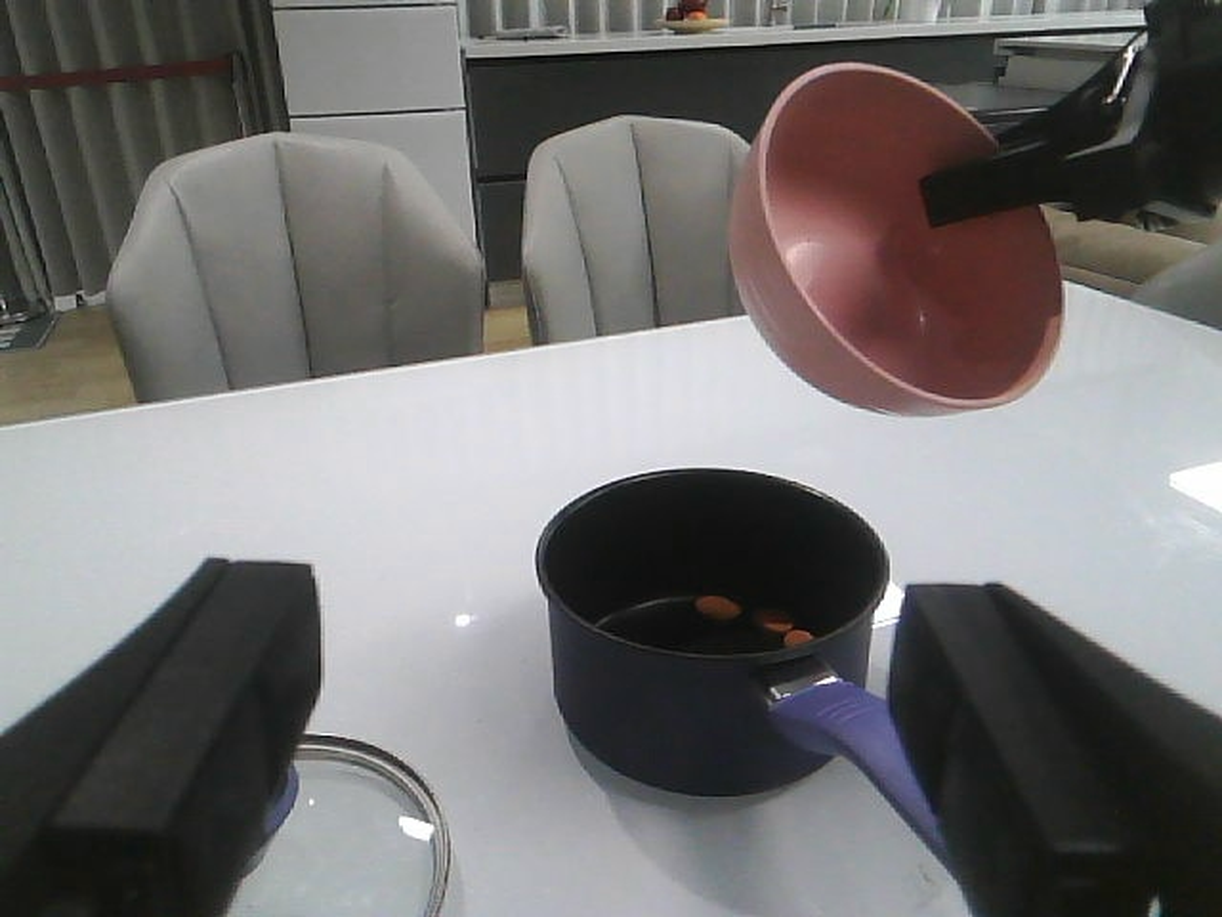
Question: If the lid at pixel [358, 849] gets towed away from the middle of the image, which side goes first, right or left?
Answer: left

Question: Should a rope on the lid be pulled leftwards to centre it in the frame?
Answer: no

